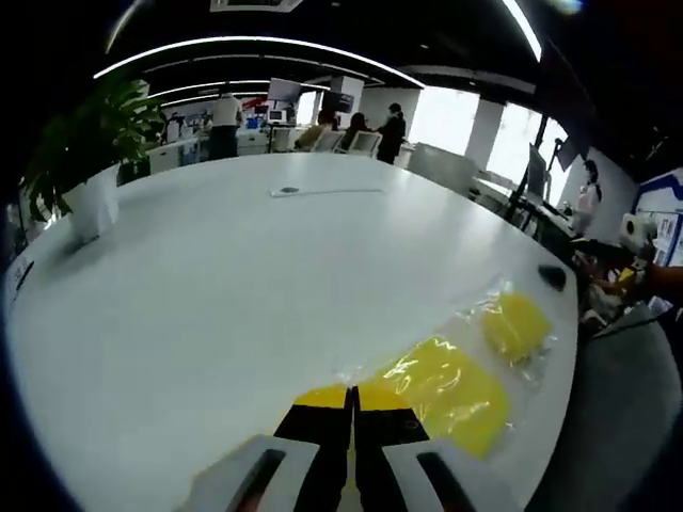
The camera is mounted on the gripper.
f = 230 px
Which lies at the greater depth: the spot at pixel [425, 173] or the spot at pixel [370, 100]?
spot at pixel [370, 100]

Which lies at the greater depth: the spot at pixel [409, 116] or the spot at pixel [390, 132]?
spot at pixel [409, 116]

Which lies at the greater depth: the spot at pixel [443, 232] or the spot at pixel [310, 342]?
spot at pixel [443, 232]

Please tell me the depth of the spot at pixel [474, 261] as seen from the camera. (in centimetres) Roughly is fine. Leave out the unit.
34

